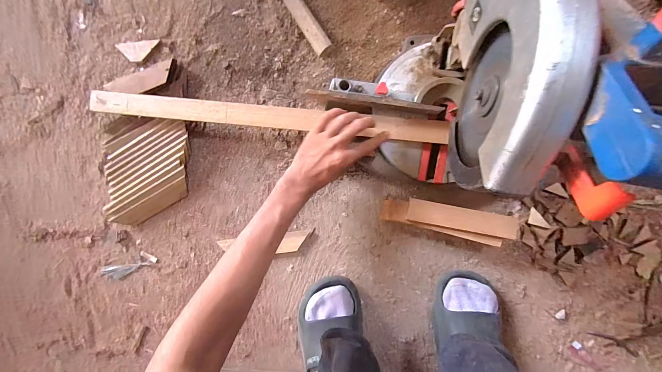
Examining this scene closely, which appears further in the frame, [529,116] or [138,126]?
[138,126]

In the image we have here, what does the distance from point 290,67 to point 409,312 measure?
496 mm

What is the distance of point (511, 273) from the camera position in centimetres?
52.7

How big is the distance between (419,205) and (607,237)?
1.094 ft

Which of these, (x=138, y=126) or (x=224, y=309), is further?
(x=138, y=126)

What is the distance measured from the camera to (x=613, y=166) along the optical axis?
18.0 centimetres

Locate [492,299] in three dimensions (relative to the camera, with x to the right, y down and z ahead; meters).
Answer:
(0.272, 0.192, 0.499)

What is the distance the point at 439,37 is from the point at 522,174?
0.315m

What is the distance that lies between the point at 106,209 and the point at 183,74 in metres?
0.294

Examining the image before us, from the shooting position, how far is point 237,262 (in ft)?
1.208

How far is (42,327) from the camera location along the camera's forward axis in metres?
0.611

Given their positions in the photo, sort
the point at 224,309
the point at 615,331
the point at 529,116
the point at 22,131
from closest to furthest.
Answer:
the point at 529,116 → the point at 224,309 → the point at 615,331 → the point at 22,131

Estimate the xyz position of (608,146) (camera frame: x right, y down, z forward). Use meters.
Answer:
(0.173, -0.025, 0.185)

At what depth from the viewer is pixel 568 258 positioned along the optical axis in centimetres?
51.1

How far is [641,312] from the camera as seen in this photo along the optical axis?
516 mm

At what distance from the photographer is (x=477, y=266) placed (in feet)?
1.738

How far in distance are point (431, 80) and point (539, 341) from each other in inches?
19.74

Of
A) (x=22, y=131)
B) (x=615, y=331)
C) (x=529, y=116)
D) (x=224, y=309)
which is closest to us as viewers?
(x=529, y=116)

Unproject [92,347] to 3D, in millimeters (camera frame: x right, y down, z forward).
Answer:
(-486, 329, 602)

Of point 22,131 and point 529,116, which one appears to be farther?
point 22,131

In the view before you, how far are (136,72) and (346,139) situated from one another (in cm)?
41.4

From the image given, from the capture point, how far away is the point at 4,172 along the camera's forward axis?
59.3 centimetres

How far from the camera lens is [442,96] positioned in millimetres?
473
